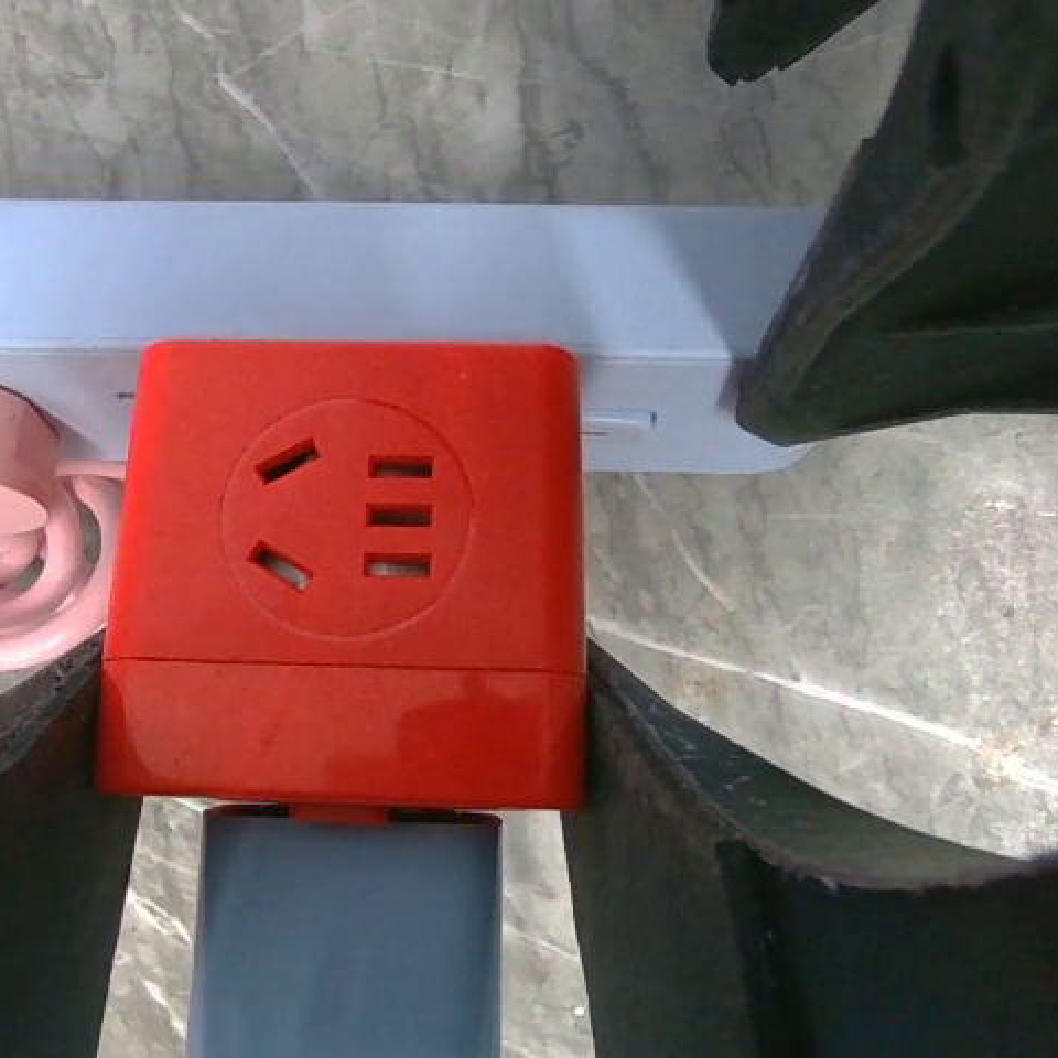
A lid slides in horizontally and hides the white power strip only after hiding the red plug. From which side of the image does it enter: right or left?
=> right
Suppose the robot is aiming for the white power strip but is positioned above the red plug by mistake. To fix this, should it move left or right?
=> left
